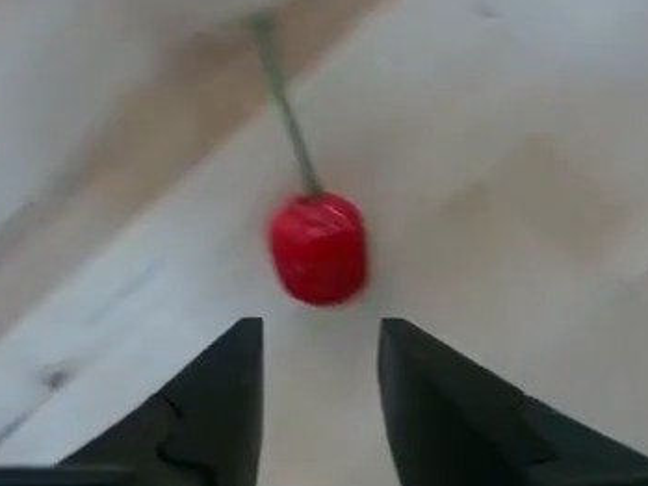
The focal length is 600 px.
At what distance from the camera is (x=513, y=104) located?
0.454 feet

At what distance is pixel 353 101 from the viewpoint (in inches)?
5.40

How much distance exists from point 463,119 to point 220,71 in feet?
0.183

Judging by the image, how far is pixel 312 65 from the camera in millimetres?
135

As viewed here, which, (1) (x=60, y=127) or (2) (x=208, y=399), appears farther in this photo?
(1) (x=60, y=127)

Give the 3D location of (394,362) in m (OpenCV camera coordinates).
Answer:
(0.011, 0.018, 0.094)

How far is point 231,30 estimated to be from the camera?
0.131m

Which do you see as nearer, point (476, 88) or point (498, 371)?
point (476, 88)

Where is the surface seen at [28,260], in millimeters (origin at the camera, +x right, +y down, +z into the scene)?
(-72, 4, 140)

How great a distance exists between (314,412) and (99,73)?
0.098m

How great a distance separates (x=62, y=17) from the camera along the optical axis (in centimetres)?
12.8

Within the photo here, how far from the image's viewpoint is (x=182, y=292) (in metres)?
0.144

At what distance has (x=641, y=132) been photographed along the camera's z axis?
0.462ft

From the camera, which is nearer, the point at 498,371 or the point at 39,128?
the point at 39,128

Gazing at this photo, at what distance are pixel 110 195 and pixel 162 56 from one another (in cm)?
3.4

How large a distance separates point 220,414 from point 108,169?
0.281ft

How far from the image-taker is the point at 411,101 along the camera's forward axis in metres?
0.138

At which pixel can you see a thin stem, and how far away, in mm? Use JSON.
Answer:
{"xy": [296, 136], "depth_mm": 138}
